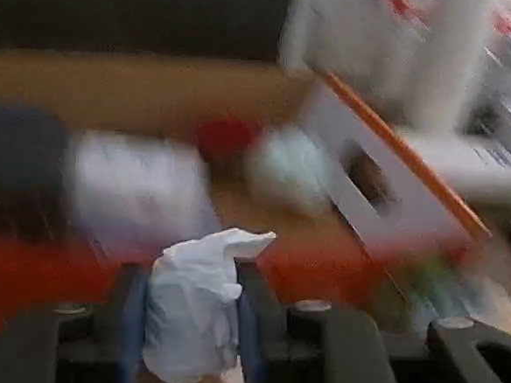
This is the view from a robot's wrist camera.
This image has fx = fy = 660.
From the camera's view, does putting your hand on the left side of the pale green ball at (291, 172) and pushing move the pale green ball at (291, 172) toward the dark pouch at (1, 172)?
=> No.
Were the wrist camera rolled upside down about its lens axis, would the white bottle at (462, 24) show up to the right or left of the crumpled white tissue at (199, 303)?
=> Left.
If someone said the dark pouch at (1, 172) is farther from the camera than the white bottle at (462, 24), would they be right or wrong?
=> Wrong.
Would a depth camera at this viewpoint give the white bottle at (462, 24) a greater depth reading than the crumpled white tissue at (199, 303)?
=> Yes.
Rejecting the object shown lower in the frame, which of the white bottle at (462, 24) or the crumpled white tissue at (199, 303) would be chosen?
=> The white bottle.
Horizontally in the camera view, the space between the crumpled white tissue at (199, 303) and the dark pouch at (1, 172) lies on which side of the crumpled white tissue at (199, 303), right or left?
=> Left.
